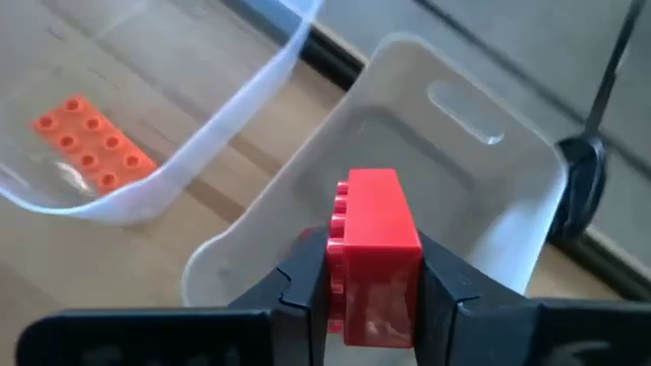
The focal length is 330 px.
### Which one is closer up, the spot at pixel (587, 172) or the spot at pixel (541, 155)?
A: the spot at pixel (541, 155) B: the spot at pixel (587, 172)
A: the spot at pixel (541, 155)

### Distance of the spot at pixel (407, 67) from the lens?
A: 21.9 cm B: 15.1 cm
A: 21.9 cm

### Could you tell me how far apart the spot at pixel (270, 216) and the spot at pixel (33, 22) really are?
A: 5.9 cm B: 41.5 cm C: 21.7 cm D: 11.3 cm
C: 21.7 cm

### closer one? the spot at pixel (386, 323) / the spot at pixel (33, 22)
A: the spot at pixel (33, 22) B: the spot at pixel (386, 323)
B: the spot at pixel (386, 323)

### Which is closest to the camera between the spot at pixel (226, 17) and the spot at pixel (270, 216)?
A: the spot at pixel (226, 17) B: the spot at pixel (270, 216)
B: the spot at pixel (270, 216)

### What distance separates the spot at pixel (541, 155) from the spot at pixel (407, 67)?
A: 4.8 cm B: 2.2 cm C: 10.2 cm
C: 10.2 cm

